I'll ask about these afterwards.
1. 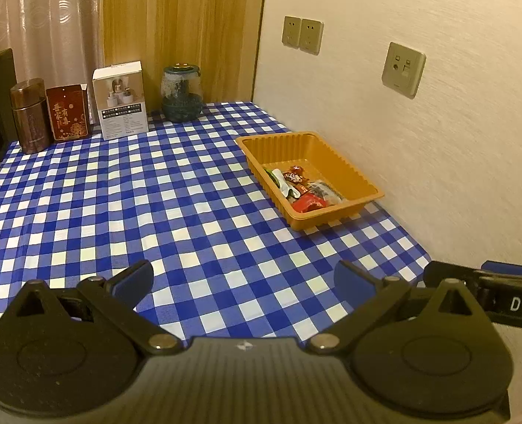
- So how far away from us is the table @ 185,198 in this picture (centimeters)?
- about 51.7 cm
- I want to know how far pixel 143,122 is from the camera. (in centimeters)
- about 67.3 cm
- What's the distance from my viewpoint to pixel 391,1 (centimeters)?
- about 37.4 cm
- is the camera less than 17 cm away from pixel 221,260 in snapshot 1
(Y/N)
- N
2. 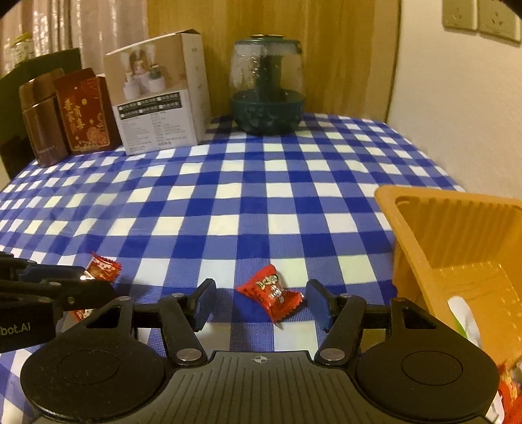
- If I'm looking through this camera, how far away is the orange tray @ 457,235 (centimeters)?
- about 15.6 cm
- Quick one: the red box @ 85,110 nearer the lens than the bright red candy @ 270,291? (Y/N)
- N
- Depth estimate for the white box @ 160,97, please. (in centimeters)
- about 29.9 cm
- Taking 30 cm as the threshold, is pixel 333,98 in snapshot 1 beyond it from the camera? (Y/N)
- Y
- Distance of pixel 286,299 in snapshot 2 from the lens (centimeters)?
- about 15.0 cm
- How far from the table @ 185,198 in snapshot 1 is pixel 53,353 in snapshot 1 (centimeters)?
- about 48.6 cm
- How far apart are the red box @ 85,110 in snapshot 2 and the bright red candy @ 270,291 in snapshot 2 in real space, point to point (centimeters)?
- about 43.8 cm
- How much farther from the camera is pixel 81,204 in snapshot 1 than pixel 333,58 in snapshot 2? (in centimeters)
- 7.7 cm
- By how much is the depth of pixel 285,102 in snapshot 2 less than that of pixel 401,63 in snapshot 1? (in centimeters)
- 7.8 cm
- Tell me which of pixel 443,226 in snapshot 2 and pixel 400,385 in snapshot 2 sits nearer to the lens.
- pixel 400,385 in snapshot 2
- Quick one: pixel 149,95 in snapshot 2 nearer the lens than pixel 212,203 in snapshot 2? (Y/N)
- N
